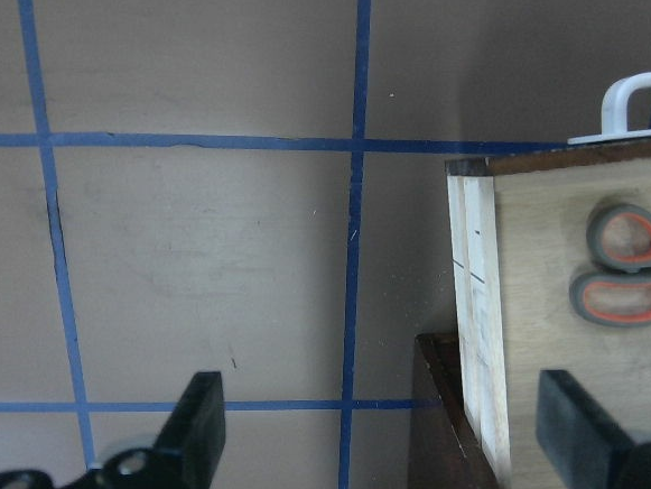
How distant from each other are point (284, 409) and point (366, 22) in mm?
337

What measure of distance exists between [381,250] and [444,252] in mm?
53

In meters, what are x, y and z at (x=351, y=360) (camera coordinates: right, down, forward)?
(0.023, 0.104, 0.468)

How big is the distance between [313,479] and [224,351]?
16.0 centimetres

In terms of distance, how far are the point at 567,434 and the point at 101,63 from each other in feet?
1.283

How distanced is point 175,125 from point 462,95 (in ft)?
0.726

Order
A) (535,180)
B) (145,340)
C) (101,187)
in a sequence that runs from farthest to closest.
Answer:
(145,340), (101,187), (535,180)

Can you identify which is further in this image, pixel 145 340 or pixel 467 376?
pixel 145 340

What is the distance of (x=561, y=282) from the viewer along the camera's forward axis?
329 mm

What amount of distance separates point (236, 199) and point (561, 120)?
0.265 meters

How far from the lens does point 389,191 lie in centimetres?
42.3

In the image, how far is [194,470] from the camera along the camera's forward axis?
11.8 centimetres

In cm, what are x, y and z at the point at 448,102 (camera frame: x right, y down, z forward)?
(9.5, -11.0, 40.3)

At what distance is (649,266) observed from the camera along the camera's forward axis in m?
0.326

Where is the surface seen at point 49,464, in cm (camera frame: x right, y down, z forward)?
(-25.6, 20.5, 49.4)

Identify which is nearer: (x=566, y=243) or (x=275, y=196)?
(x=566, y=243)

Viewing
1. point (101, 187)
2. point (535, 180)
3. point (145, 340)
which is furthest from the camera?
point (145, 340)

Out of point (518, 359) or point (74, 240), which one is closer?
point (518, 359)

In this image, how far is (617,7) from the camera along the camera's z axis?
1.263 ft

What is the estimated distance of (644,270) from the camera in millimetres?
325

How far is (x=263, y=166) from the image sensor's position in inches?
16.35

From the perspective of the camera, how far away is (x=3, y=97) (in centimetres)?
39.5

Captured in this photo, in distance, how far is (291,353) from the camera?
46.5 cm
